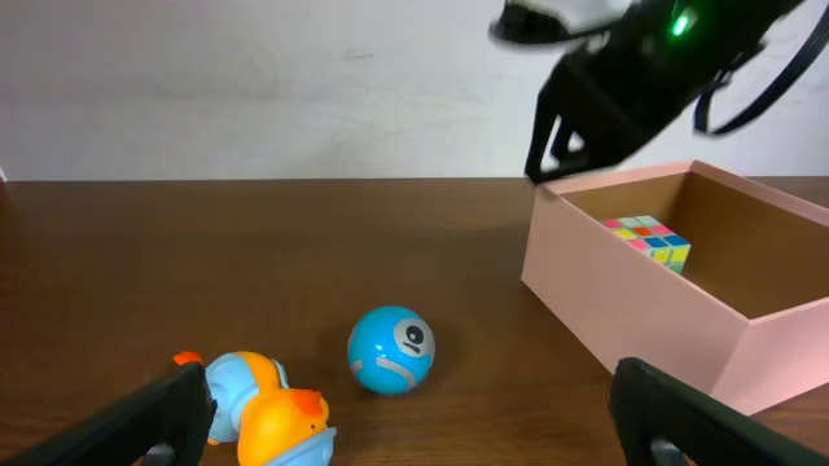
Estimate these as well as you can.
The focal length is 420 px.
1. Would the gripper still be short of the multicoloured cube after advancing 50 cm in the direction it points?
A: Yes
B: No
B
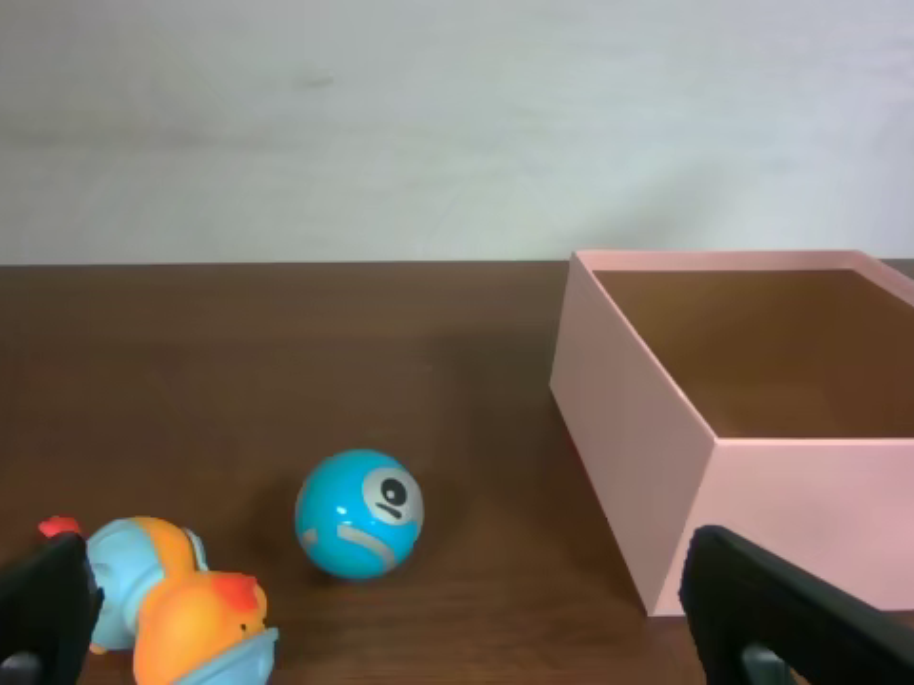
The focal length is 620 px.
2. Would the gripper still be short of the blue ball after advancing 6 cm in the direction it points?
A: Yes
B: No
A
